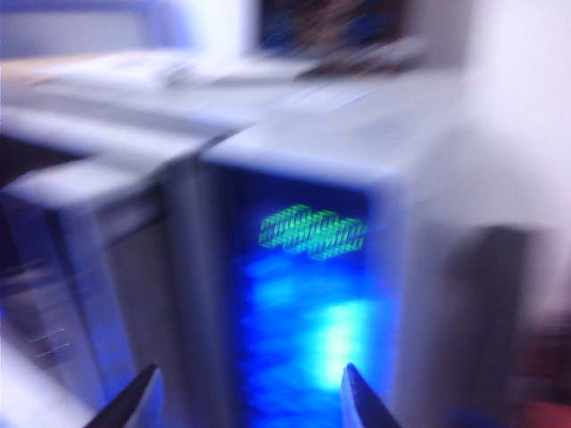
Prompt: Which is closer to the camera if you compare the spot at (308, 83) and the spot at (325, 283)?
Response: The spot at (325, 283).

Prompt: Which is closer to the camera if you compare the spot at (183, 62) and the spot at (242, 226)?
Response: The spot at (242, 226).

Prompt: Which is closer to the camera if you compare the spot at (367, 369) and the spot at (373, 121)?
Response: The spot at (367, 369).

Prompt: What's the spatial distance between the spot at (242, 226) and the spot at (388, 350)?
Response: Roughly 0.081 m.

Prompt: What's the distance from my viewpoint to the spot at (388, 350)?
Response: Roughly 0.168 m.

